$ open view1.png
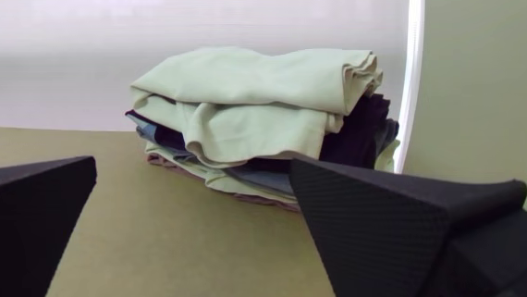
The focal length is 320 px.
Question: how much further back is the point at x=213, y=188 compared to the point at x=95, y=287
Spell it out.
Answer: One hundred sixty-eight millimetres

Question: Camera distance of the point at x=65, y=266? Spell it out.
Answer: Two hundred twenty-nine millimetres

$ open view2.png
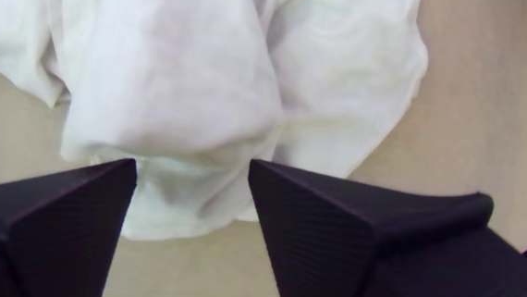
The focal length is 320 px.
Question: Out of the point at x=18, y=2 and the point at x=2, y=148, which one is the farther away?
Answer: The point at x=2, y=148

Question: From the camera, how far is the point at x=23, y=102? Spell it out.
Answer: One hundred sixty-six millimetres

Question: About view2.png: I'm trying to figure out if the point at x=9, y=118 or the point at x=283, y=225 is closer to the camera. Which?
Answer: The point at x=283, y=225

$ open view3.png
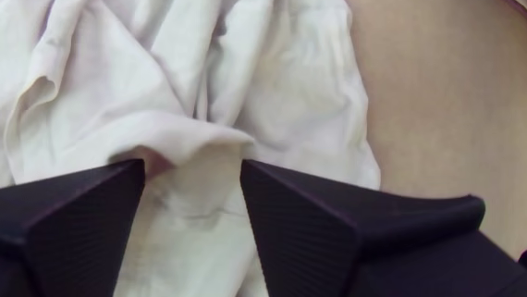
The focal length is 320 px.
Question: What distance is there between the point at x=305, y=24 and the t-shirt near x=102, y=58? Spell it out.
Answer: One hundred twenty millimetres

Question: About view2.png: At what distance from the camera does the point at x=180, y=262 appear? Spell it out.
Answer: One hundred ninety-seven millimetres

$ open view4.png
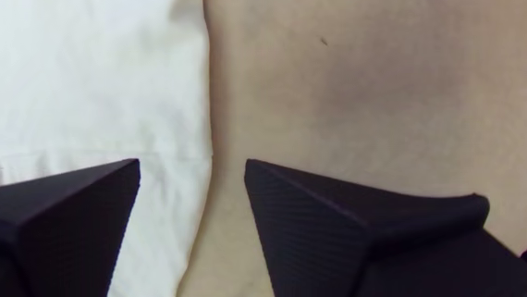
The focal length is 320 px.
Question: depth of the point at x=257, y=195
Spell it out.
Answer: One hundred six millimetres

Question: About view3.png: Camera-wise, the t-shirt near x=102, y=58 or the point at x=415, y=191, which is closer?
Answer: The t-shirt near x=102, y=58

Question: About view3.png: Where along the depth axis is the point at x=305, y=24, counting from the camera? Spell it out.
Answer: One hundred seventy-eight millimetres

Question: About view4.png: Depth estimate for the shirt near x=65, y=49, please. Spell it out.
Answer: One hundred forty millimetres

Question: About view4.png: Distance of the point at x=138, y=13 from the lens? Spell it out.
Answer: One hundred thirty-two millimetres

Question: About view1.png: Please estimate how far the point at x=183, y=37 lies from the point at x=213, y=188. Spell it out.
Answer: Three hundred twenty-one millimetres

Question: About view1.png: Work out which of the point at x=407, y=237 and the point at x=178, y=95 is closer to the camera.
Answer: The point at x=407, y=237

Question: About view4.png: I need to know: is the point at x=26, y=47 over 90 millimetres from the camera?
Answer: Yes

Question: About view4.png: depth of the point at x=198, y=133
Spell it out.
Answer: One hundred fifty-two millimetres

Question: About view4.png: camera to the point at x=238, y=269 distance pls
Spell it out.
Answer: One hundred eighty-two millimetres

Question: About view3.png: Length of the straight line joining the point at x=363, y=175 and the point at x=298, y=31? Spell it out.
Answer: Ninety-one millimetres

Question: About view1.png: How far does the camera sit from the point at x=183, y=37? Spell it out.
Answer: Five hundred fifty-six millimetres

